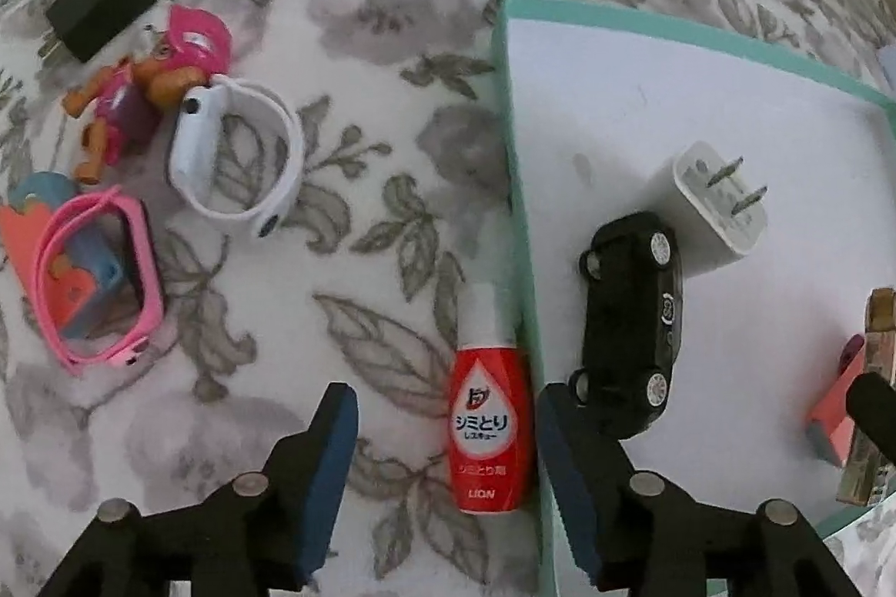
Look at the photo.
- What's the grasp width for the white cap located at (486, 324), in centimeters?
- Somewhere near 1.7 cm.
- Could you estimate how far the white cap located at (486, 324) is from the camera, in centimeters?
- Depth: 15.4 cm.
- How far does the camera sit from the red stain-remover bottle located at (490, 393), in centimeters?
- Roughly 14.0 cm.
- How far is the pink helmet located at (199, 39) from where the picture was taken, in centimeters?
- It's 14.3 cm away.
